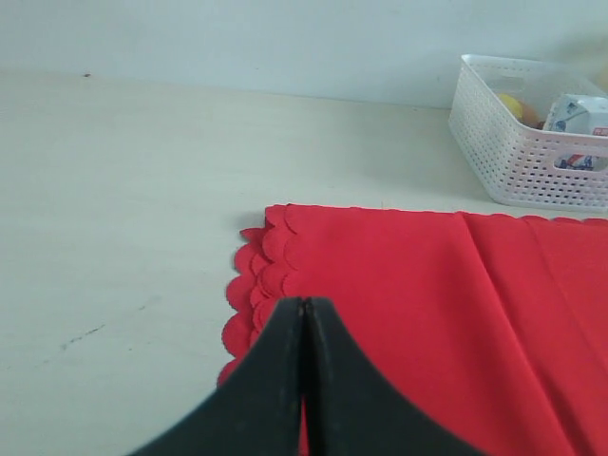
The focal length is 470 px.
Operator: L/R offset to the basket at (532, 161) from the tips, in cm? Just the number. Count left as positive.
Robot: -22.3
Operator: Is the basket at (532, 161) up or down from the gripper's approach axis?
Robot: down
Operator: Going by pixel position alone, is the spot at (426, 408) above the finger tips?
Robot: no
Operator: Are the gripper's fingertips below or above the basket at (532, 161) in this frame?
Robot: below
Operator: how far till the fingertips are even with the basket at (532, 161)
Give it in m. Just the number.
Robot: 0.344
